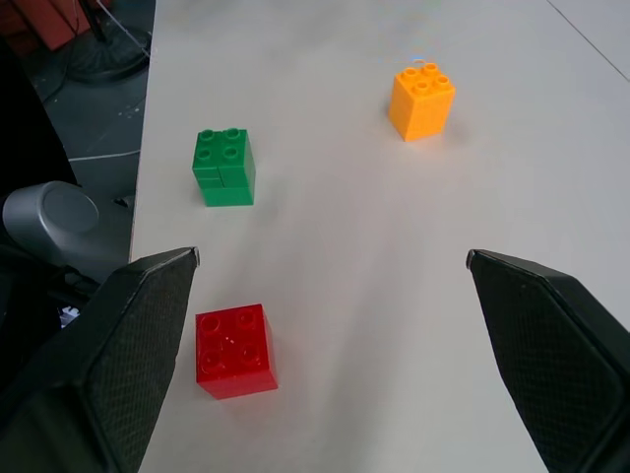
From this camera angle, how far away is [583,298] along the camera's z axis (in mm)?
68

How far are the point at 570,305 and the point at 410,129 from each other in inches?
8.75

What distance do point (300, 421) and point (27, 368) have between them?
0.149m

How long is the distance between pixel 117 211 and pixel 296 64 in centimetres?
27.4

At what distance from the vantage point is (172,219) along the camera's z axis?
9.84 inches

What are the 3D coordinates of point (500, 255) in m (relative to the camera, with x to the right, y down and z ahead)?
(0.046, 0.005, 0.094)

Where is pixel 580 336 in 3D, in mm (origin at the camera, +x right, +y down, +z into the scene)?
(43, 16, 61)

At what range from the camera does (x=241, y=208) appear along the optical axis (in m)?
0.253

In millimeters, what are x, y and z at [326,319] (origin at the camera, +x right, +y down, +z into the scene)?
(9, 44, 208)

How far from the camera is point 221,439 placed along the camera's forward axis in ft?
0.588

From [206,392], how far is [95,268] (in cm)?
30.4

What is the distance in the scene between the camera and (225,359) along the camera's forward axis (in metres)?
0.164

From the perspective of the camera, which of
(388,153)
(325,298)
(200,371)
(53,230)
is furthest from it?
(53,230)

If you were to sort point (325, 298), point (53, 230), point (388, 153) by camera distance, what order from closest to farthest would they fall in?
point (325, 298), point (388, 153), point (53, 230)

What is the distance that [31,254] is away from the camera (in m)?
0.390

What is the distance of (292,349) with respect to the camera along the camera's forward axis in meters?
0.199

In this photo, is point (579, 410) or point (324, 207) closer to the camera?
point (579, 410)

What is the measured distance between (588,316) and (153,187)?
25.8cm

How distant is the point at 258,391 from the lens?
0.185 m

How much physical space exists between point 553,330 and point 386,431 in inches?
5.21

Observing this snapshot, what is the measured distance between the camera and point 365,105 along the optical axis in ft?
0.996

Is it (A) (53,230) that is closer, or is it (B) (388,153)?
(B) (388,153)

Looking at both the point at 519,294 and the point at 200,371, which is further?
the point at 200,371
